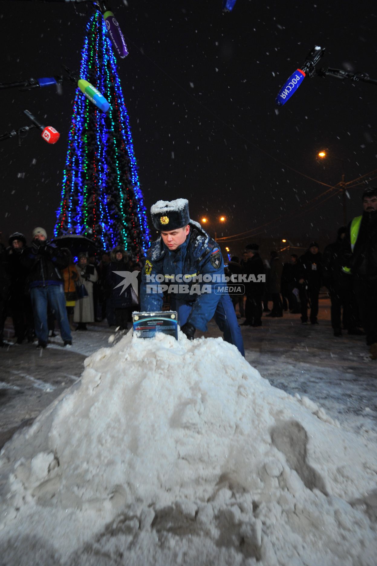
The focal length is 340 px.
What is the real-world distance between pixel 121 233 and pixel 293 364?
14364 mm

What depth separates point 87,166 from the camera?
687 inches

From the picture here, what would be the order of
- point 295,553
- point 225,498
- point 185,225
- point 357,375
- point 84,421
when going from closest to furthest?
point 295,553 → point 225,498 → point 84,421 → point 185,225 → point 357,375

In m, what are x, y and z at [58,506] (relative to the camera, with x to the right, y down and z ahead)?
(-0.62, 1.06, 1.59)

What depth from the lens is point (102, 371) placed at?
7.23ft

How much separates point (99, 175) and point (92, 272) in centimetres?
964

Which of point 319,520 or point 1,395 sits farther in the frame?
point 1,395

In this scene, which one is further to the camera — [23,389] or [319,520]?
[23,389]

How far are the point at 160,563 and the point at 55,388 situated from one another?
9.51 ft

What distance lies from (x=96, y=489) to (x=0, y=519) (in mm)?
435

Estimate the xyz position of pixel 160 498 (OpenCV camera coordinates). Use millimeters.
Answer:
(-134, 1039, 1611)

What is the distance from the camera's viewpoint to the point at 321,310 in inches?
560

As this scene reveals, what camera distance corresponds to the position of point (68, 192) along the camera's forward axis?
16806 millimetres

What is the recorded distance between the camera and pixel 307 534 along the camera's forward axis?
1.41 metres

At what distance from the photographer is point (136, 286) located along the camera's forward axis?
9014 mm

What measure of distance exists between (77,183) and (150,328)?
53.9 ft

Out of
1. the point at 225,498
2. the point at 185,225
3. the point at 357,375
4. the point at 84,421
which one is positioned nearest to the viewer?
the point at 225,498

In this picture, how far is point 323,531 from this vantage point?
142 centimetres

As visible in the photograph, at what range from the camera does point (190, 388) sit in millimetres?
1984

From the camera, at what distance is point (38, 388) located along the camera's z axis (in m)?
3.89

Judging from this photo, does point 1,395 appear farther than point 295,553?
Yes

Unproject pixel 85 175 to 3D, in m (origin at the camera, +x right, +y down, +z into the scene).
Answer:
(-5.35, -5.57, 17.40)

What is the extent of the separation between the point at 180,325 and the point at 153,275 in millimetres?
629
